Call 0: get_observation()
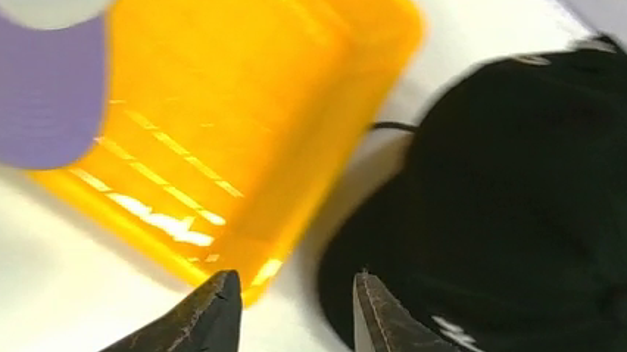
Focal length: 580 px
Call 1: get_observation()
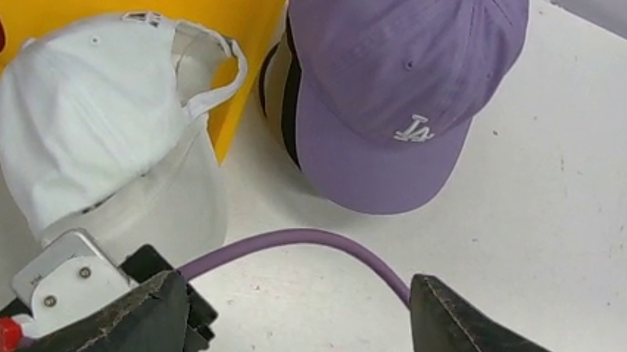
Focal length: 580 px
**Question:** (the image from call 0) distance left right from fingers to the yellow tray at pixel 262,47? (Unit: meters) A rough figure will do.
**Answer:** It's 0.04 m left.

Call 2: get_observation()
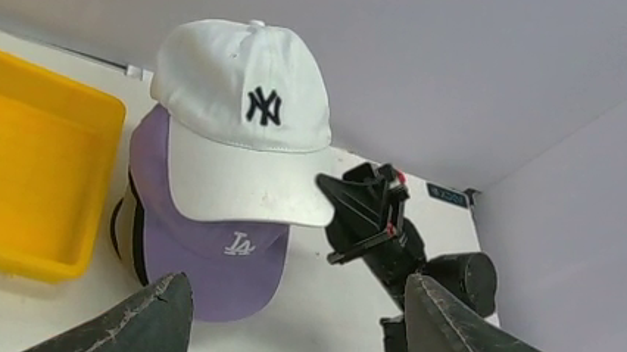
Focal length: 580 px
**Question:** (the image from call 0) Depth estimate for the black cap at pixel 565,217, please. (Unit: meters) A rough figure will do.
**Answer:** Roughly 0.26 m from the viewpoint.

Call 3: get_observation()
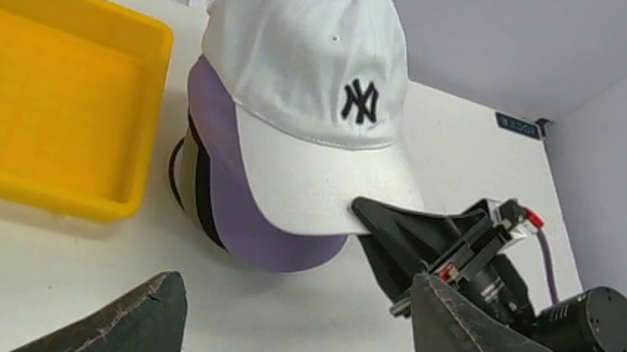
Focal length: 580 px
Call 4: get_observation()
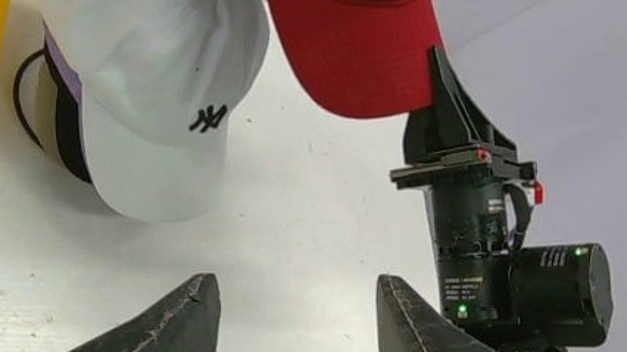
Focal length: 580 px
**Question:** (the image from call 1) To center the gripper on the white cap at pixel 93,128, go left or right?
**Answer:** Going by the photo, left.

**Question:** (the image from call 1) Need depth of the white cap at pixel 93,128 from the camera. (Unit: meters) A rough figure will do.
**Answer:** It's roughly 0.37 m from the lens.

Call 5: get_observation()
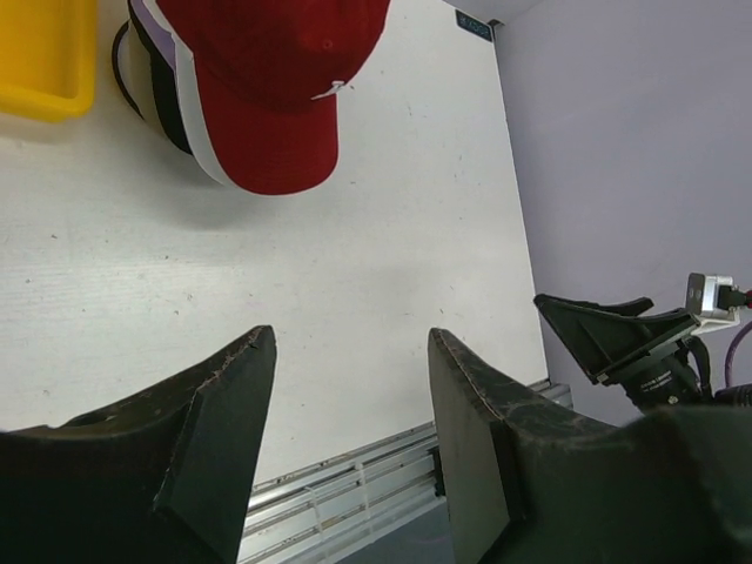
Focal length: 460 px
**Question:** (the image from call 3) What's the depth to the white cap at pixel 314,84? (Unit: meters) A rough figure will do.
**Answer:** The depth is 0.46 m.

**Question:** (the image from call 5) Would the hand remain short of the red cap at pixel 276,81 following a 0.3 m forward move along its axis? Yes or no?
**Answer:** No

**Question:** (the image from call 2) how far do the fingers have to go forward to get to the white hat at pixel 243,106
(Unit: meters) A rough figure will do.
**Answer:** 0.33 m or so.

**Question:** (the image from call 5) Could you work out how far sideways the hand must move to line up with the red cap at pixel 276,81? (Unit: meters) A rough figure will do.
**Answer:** 0.06 m left, approximately.

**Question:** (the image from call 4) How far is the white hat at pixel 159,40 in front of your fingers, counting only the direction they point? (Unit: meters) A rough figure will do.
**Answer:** Something like 0.29 m.

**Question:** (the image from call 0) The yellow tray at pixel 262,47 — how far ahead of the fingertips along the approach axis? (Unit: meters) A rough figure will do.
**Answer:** The yellow tray at pixel 262,47 is 0.28 m ahead.

